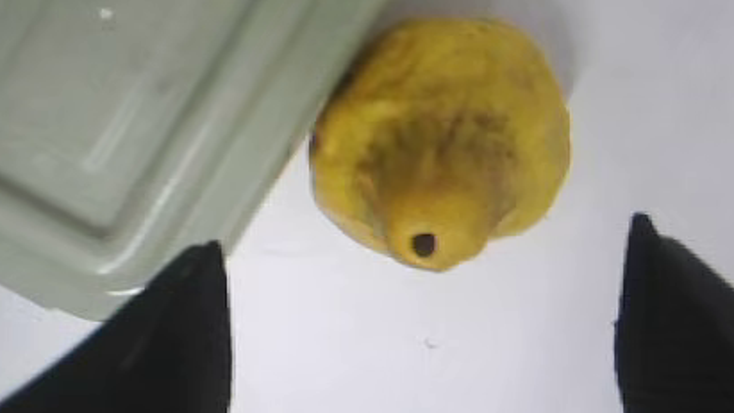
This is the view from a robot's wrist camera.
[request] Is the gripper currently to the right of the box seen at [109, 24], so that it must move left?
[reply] Yes.
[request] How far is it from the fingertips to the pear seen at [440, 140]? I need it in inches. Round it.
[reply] 3 in.
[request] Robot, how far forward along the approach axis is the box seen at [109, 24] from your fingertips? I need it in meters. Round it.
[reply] 0.10 m.
